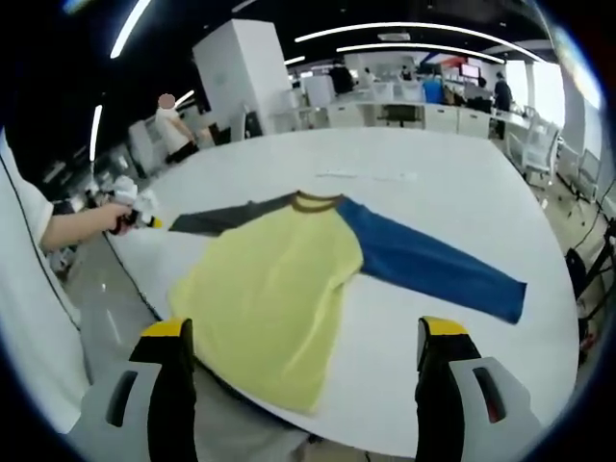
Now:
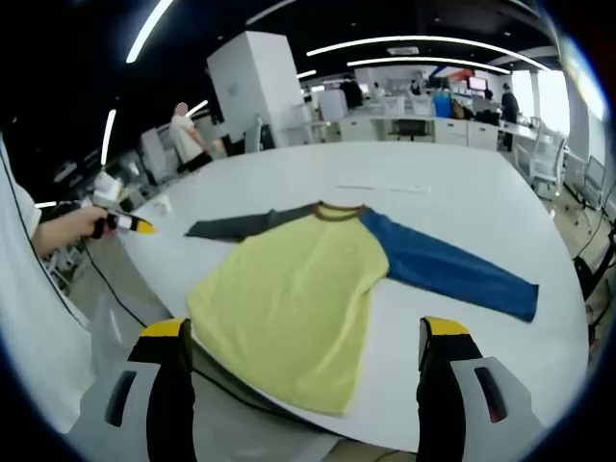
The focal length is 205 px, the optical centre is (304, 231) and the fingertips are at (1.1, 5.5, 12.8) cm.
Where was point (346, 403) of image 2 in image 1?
[314, 402]
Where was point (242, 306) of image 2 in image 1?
[218, 302]
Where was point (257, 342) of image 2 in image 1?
[231, 338]
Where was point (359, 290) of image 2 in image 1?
[330, 285]
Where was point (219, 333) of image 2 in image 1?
[198, 330]
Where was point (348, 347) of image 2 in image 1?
[318, 345]
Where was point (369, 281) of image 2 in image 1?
[341, 276]
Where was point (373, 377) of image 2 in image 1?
[343, 376]
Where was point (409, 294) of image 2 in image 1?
[385, 290]
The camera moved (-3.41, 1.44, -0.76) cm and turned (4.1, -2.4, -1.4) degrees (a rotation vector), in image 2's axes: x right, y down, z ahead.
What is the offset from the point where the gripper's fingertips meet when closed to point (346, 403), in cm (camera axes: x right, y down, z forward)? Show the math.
Same point in image 1: (314, 402)
Lens distortion: too large to triangulate
Depth ≈ 17.2 cm
Right of the camera ≈ 4.9 cm
Down from the camera ≈ 20.3 cm
Offset = (right, down, depth) - fingertips = (4.9, 20.3, 17.2) - (1.1, 5.5, 12.8) = (3.8, 14.8, 4.4) cm
Would the fingertips close on that exact spot? no
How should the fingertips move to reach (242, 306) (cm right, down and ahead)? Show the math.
Same point in image 1: (218, 302)
Lens distortion: too large to triangulate
Depth ≈ 33.5 cm
Right of the camera ≈ -11.0 cm
Down from the camera ≈ 13.4 cm
Offset = (right, down, depth) - fingertips = (-11.0, 13.4, 33.5) - (1.1, 5.5, 12.8) = (-12.1, 7.9, 20.7) cm
Would the fingertips close on that exact spot? no
